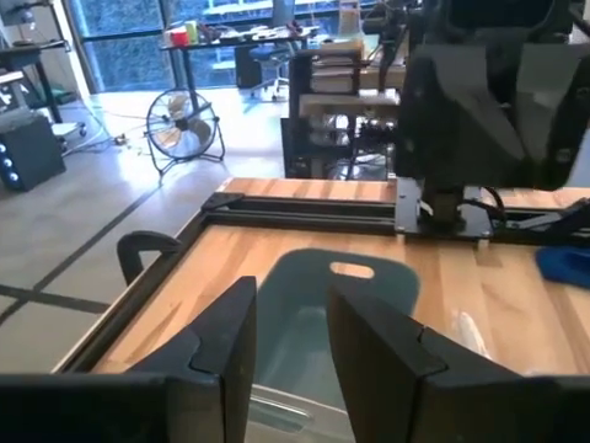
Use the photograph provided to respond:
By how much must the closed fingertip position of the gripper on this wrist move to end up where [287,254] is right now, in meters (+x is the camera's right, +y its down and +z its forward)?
(-0.010, 0.016, 0.328)

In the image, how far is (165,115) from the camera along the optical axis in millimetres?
3437

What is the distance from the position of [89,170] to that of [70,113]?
5.387 ft

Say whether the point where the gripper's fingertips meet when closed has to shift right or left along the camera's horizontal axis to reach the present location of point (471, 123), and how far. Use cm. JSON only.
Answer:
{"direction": "right", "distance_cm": 6.9}

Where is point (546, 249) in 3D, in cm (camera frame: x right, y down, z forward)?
(32.2, 3.6, 53.8)

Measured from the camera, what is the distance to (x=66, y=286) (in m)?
1.98

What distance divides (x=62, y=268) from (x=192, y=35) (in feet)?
10.10

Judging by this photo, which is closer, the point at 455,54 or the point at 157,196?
the point at 455,54

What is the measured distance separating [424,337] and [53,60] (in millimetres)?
5537

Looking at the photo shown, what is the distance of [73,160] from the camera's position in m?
3.69

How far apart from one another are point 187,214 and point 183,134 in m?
1.05

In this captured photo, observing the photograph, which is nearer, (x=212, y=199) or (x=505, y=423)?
(x=505, y=423)

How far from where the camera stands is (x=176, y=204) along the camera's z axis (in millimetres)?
2720

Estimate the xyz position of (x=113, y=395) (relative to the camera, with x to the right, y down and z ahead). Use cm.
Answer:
(-1.5, 1.5, 3.2)

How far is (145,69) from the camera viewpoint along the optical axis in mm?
4770

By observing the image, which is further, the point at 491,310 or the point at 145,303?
the point at 145,303

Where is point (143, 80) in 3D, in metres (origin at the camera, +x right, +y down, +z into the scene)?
(-1.907, -1.765, 4.844)

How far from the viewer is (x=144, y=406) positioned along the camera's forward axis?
0.03 m

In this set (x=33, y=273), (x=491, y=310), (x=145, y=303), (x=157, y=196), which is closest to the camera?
(x=491, y=310)

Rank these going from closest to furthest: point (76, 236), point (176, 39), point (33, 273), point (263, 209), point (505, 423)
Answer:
1. point (505, 423)
2. point (263, 209)
3. point (33, 273)
4. point (76, 236)
5. point (176, 39)

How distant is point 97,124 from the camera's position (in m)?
4.24

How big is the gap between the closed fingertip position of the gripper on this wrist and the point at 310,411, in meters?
0.17

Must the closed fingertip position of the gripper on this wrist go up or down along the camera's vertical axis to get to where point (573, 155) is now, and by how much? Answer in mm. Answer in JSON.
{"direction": "up", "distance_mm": 47}

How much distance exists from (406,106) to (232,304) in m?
0.13

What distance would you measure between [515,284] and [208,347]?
0.51m

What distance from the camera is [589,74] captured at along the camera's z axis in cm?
16.1

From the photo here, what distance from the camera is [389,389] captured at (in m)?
0.07
